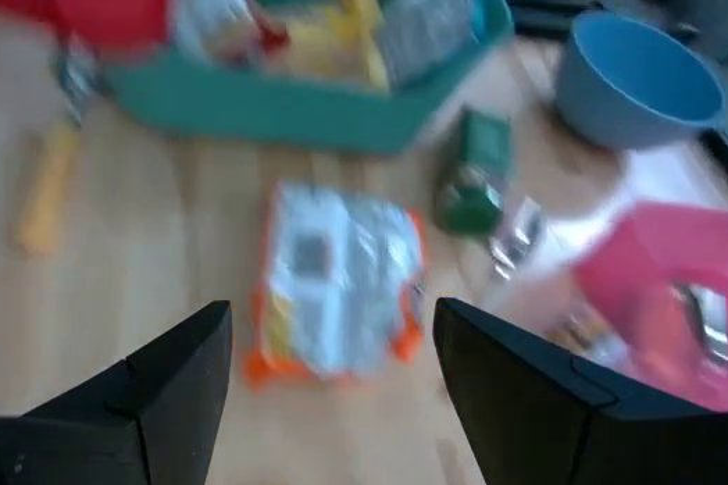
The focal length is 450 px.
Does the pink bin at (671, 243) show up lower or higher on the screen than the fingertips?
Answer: higher
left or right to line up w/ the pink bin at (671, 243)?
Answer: right
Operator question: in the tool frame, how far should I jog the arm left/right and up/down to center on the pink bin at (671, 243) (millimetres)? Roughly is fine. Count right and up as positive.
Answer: [278, -65]
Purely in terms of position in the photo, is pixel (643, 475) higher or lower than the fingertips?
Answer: lower
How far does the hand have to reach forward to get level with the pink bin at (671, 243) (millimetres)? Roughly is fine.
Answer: 232
